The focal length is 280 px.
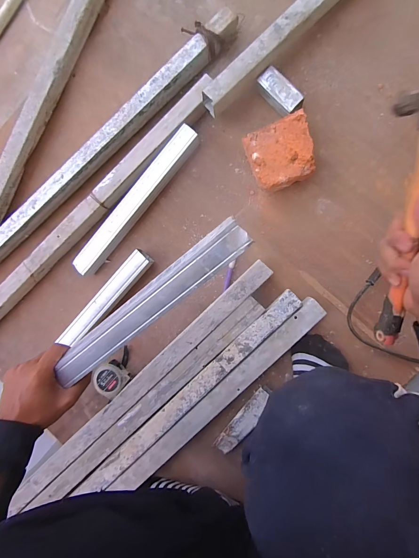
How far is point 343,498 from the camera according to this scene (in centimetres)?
14.0

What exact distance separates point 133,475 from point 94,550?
11.41 inches

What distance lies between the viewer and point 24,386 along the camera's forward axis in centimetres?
35.2

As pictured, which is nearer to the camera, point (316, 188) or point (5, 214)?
point (316, 188)

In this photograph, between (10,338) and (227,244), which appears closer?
(227,244)

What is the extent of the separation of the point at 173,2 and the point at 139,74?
15.2cm

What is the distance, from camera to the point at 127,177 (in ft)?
1.767

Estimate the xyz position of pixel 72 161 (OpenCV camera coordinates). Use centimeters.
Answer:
(-26.5, -22.7, 54.9)

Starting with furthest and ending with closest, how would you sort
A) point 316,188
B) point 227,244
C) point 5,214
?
point 5,214, point 316,188, point 227,244

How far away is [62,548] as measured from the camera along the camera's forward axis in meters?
0.272

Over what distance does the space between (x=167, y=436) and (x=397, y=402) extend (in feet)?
1.530

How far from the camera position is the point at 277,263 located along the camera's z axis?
54.5cm

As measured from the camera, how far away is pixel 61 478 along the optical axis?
0.573m

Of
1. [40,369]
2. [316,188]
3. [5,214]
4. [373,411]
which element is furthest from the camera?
[5,214]

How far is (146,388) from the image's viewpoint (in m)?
0.537

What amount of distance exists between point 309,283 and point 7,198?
631 millimetres

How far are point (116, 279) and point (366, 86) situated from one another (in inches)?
23.01

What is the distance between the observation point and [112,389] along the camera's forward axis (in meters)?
0.556

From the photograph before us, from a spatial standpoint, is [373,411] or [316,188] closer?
[373,411]

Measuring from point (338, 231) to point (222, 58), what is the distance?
15.86 inches

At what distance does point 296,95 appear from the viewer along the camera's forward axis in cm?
49.8

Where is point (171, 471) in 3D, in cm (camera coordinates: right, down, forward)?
(-7.7, 39.0, 57.6)

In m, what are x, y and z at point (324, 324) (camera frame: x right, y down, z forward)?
(0.213, 0.085, 0.529)
